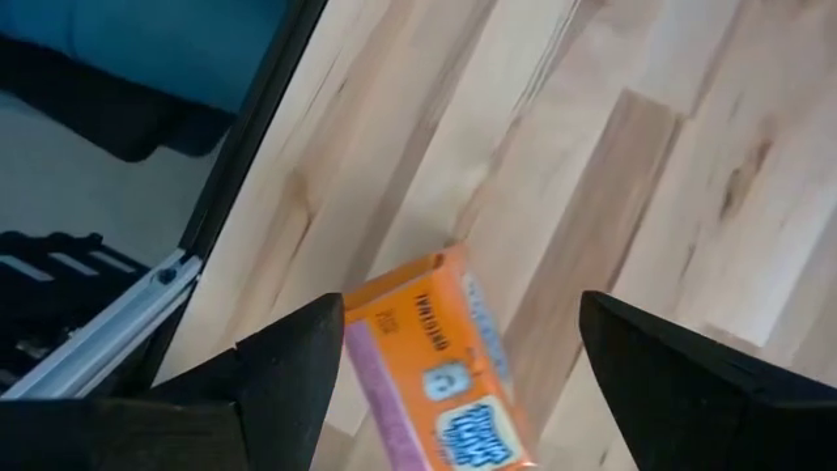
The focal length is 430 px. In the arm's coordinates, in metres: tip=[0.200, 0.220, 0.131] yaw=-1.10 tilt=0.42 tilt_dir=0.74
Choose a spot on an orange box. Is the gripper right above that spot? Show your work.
Orange box: at (423, 339)
Spot straight below the gripper: (473, 278)
Gap right in the picture ≈ -0.015 m
Gap up in the picture ≈ -0.014 m
Picture right, in the arm's axes = (cos(yaw), sin(yaw)) = (cos(-1.10), sin(-1.10)) = (0.454, -0.891)
Picture up, in the arm's axes = (-sin(yaw), cos(yaw)) = (0.891, 0.454)
Move = gap right × picture right + gap up × picture up = -0.015 × (0.454, -0.891) + (-0.014) × (0.891, 0.454) = (-0.019, 0.007) m
Target = tip + move = (0.200, 0.220) + (-0.019, 0.007) = (0.181, 0.227) m
Distance to move = √((-0.019)² + 0.007²) = 0.02025 m
Lined up (within 0.02 m)? 0.02025 ≥ 0.02, so no
